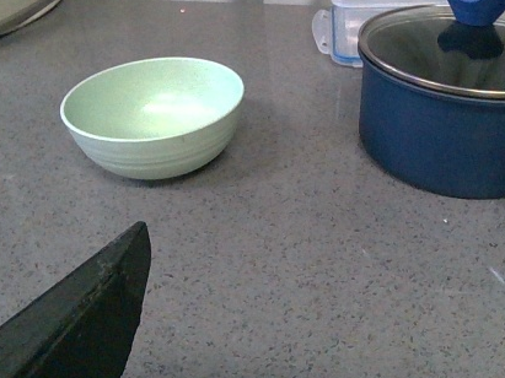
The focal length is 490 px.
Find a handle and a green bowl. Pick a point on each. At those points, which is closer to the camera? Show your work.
Handle: at (477, 0), depth ≈ 32.3 cm
Green bowl: at (151, 119), depth ≈ 41.8 cm
Depths: 32.3 < 41.8
Closer to the camera: handle
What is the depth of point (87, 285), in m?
0.078
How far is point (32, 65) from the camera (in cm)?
55.5
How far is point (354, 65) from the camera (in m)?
0.543
